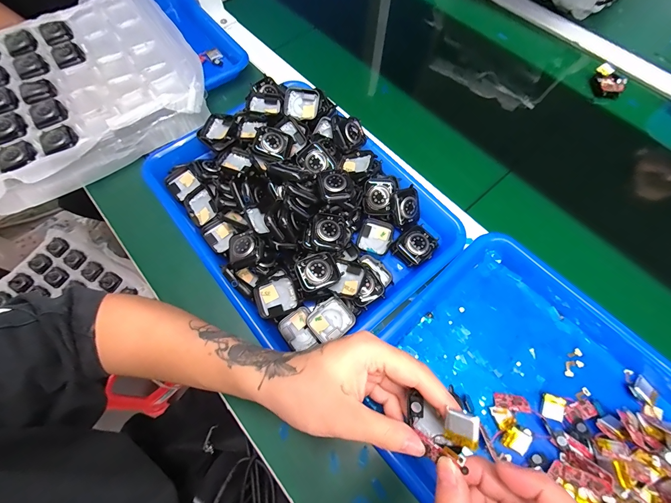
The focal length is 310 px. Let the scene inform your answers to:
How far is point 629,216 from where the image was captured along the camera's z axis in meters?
1.589

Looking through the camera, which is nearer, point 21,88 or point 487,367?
point 487,367

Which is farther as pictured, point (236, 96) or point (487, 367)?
point (236, 96)

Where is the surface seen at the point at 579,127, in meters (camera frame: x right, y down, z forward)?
(1.278, -0.649, 1.602)

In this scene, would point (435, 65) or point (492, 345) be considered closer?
point (492, 345)

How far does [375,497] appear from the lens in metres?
0.276

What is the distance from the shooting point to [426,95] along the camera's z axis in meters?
1.561

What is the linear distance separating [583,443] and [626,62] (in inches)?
22.34

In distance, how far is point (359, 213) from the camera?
1.184ft

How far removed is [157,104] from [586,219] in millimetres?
2107

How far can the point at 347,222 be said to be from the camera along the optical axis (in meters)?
0.352

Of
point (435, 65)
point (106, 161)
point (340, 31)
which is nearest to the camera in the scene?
point (106, 161)

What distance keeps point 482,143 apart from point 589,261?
1.224 metres

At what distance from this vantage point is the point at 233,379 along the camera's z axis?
230 mm

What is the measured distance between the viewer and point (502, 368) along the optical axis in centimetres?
30.3

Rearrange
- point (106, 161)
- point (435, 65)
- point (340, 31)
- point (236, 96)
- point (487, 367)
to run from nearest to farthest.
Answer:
1. point (487, 367)
2. point (106, 161)
3. point (236, 96)
4. point (435, 65)
5. point (340, 31)

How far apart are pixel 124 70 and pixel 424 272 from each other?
19.36 inches

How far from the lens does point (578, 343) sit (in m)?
0.313

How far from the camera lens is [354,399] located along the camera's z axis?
208mm

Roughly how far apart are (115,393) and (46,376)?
0.600 meters

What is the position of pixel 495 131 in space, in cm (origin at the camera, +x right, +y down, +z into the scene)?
(93.1, -70.2, 178.4)

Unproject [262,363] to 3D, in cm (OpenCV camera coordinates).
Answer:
(-5.5, 8.4, 22.9)
